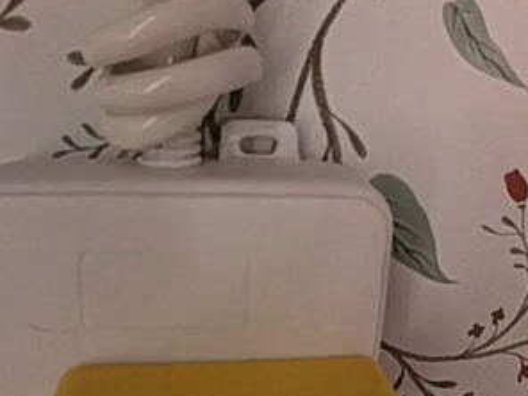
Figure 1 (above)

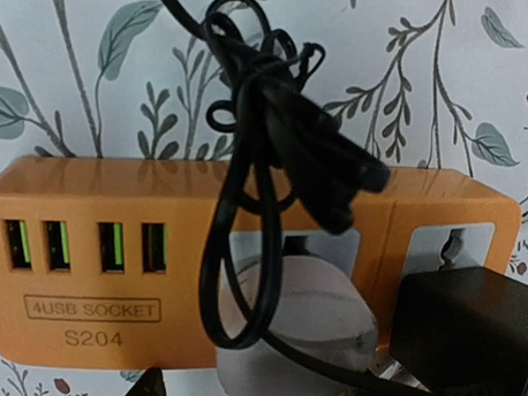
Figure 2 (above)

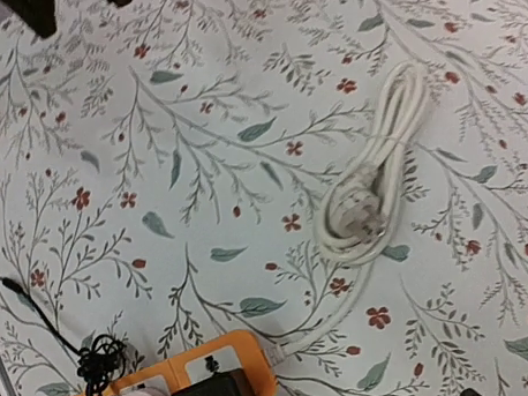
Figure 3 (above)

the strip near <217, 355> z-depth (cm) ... 22.7
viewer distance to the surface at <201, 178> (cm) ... 31.0
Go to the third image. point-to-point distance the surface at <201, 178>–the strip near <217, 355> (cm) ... 14.0
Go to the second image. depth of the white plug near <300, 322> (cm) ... 7.4
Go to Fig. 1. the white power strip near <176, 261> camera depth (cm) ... 9.9
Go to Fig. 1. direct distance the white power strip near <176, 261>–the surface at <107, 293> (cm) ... 1.3
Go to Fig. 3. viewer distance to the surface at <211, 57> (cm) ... 35.9
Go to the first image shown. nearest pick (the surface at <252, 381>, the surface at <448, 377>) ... surface at <252, 381>
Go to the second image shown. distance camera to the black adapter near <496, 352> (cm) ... 6.5
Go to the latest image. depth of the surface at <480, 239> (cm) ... 27.2
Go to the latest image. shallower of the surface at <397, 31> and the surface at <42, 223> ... surface at <42, 223>
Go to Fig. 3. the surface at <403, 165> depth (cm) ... 27.7
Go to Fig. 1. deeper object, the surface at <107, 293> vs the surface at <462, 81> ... surface at <462, 81>
